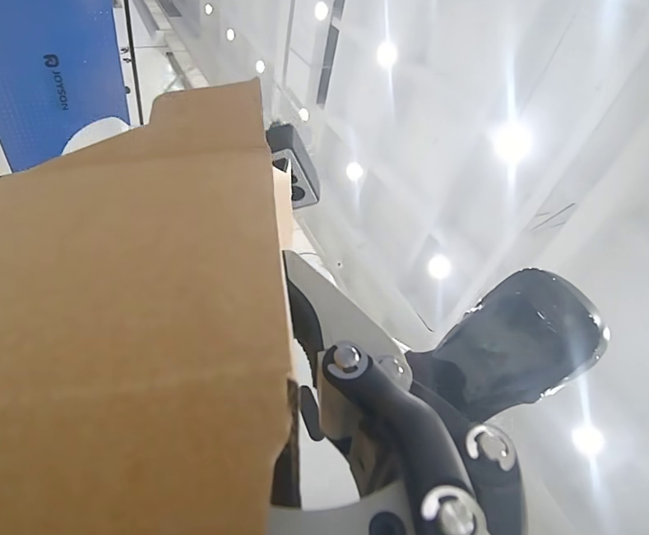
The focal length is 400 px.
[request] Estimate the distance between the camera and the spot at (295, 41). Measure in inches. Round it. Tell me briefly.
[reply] I'd estimate 239 inches.
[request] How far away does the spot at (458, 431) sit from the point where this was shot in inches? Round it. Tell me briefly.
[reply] 3 inches.
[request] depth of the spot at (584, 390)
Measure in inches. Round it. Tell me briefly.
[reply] Somewhere near 166 inches.
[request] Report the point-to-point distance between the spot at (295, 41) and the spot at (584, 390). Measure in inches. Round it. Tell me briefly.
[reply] About 242 inches, straight-line.
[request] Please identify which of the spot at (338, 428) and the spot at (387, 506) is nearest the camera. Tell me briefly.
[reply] Should be the spot at (387, 506).
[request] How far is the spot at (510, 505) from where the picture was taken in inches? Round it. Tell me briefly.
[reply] I'd say 3 inches.
